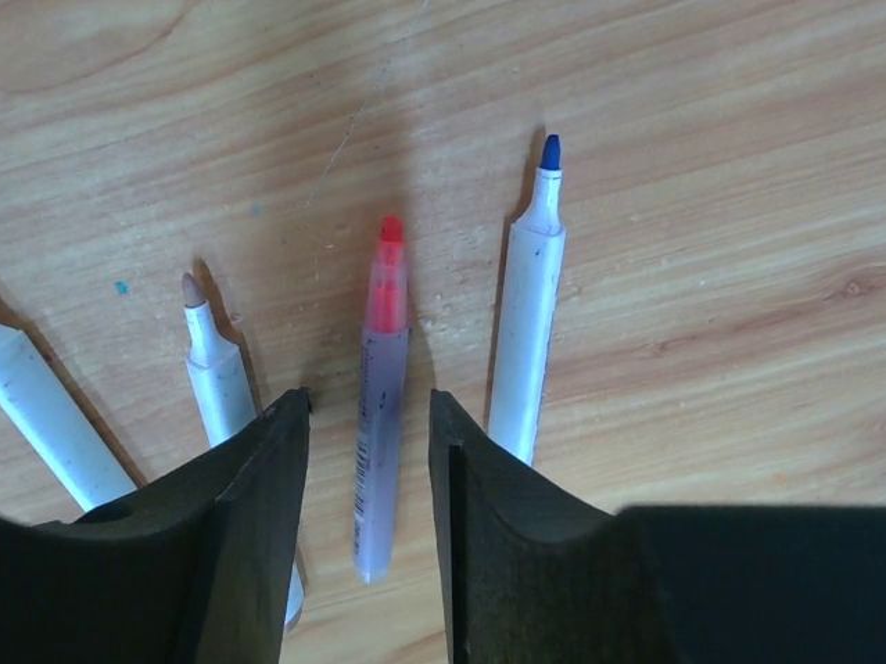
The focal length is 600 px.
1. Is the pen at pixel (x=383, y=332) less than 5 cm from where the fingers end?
Yes
